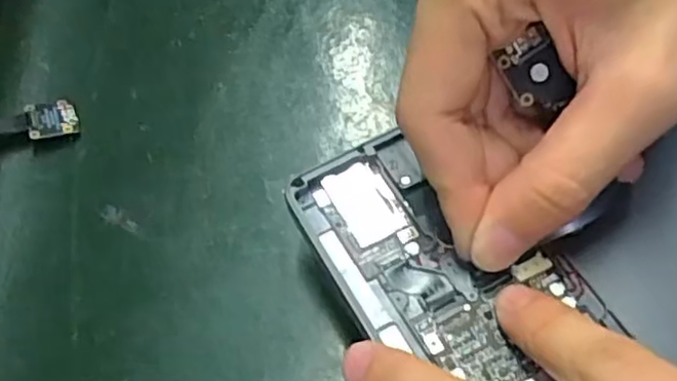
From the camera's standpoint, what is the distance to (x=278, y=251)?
24.0 centimetres

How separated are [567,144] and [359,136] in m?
0.101

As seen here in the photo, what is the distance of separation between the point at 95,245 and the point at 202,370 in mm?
66

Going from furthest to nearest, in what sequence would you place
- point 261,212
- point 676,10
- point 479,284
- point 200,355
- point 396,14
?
point 396,14
point 261,212
point 200,355
point 479,284
point 676,10

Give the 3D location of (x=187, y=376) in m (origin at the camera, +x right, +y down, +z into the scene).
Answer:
(-0.050, 0.061, 0.219)

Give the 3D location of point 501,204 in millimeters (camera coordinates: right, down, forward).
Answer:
(44, 4, 187)

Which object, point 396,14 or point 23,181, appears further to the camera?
point 396,14

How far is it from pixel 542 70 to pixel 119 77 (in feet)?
0.587

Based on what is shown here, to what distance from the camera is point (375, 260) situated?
0.209 metres

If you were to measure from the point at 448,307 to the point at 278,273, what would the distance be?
0.212 ft

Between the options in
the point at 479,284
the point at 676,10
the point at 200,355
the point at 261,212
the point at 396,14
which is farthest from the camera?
the point at 396,14

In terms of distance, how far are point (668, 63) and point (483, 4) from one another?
0.159 ft

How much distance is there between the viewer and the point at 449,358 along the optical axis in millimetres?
190

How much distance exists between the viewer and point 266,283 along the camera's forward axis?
23.4 centimetres

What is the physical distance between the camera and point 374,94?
0.905 ft

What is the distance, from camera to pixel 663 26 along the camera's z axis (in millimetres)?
176

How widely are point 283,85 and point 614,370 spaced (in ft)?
0.588

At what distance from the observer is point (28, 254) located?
0.808ft

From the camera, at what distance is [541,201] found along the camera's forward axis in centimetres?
18.2

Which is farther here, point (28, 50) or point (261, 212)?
point (28, 50)

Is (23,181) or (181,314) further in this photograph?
(23,181)

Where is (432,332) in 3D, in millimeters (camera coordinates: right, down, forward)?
(27, 41, 195)

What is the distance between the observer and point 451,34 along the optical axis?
0.176m
